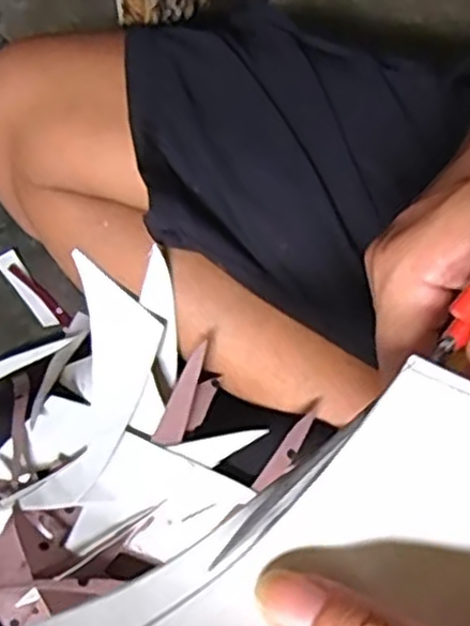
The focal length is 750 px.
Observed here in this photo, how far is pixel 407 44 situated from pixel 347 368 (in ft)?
1.30

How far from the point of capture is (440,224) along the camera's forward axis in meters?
0.27

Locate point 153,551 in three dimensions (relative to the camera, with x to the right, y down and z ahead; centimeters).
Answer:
(-4.2, 12.2, 39.3)

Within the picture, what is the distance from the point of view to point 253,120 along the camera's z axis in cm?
42.0

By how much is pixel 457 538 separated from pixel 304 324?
0.730 feet

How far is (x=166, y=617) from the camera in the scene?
0.20 metres

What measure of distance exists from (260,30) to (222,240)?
0.485 ft

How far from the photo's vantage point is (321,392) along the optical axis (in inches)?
16.94

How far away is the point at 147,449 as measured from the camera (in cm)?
41.3

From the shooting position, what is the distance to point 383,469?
0.23 metres

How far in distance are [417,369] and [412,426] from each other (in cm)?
1.8

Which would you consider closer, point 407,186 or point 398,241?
point 398,241

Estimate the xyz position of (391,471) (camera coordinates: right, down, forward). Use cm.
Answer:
(4.7, 4.8, 22.8)

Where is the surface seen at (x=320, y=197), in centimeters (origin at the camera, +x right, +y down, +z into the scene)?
(4.8, -6.5, 41.6)

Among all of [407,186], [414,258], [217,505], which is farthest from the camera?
[407,186]

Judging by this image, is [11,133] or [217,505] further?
[11,133]

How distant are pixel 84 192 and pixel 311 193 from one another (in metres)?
0.14

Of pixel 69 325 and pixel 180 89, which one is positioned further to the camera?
pixel 69 325

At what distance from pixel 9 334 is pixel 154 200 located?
0.19 metres

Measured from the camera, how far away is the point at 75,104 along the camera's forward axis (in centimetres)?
44.2

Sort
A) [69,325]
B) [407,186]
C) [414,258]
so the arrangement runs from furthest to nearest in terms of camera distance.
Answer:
[69,325]
[407,186]
[414,258]

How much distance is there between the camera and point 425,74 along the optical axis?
0.43m

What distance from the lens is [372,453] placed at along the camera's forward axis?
0.753ft
